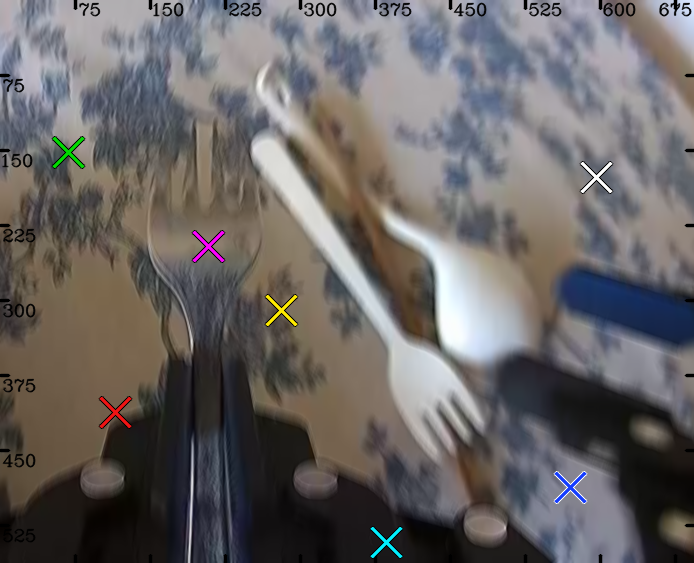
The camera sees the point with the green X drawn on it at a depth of 203 mm.
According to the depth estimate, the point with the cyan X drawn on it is 72 mm from the camera.
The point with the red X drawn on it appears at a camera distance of 168 mm.
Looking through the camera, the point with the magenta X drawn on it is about 136 mm away.
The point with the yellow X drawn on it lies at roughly 203 mm from the camera.
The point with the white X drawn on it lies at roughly 297 mm from the camera.
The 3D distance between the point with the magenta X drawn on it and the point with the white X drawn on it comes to 251 mm.
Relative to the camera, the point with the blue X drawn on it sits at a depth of 211 mm.
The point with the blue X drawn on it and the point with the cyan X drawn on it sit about 175 mm from each other.
